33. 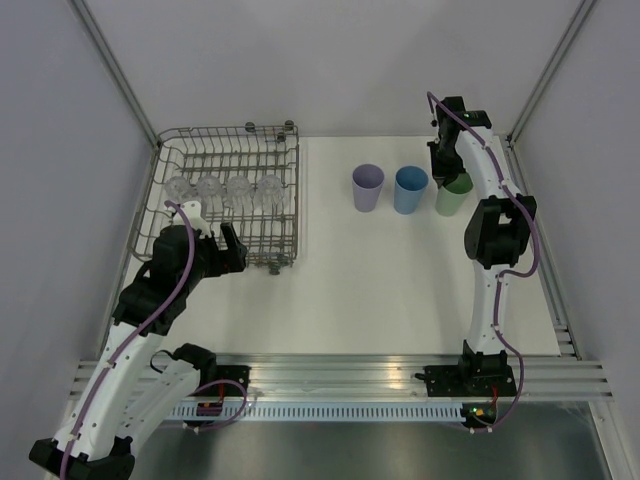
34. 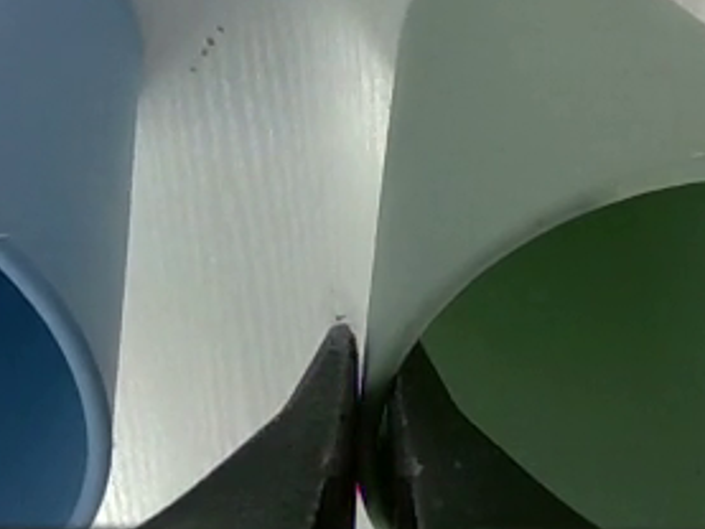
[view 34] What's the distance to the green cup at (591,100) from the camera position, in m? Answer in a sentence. From the look of it, the green cup at (591,100) is 0.125 m from the camera.
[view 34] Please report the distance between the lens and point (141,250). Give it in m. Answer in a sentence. The z-distance from the camera to point (141,250) is 0.262 m.
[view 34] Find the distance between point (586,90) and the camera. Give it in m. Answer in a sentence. The estimated depth of point (586,90) from the camera is 0.128 m.
